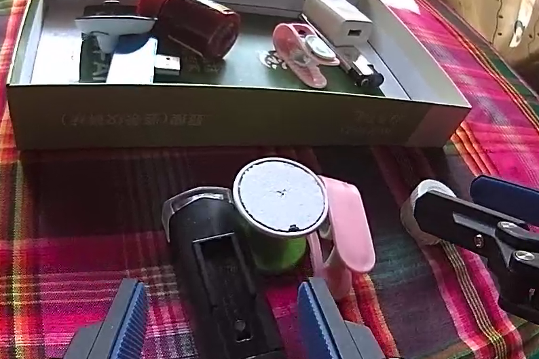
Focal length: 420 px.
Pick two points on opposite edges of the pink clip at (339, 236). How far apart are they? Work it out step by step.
Actual size ≈ 4.8 cm
Opposite edges: (330, 178), (349, 295)
Apparent size = √((349 − 330)² + (295 − 178)²) = 119 px
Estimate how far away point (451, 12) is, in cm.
44.2
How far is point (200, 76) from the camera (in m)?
0.226
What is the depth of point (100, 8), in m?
0.253
